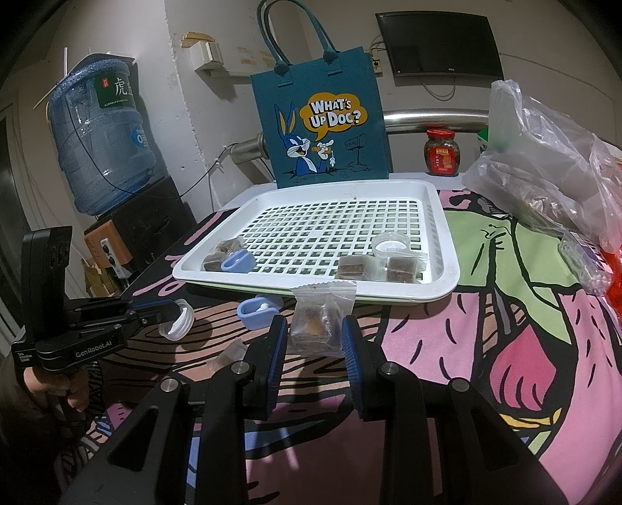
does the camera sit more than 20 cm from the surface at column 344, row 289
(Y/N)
N.

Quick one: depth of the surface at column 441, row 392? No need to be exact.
~6 cm.

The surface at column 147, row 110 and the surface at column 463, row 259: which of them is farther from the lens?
The surface at column 147, row 110.

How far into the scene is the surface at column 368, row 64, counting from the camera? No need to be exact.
~33 cm.

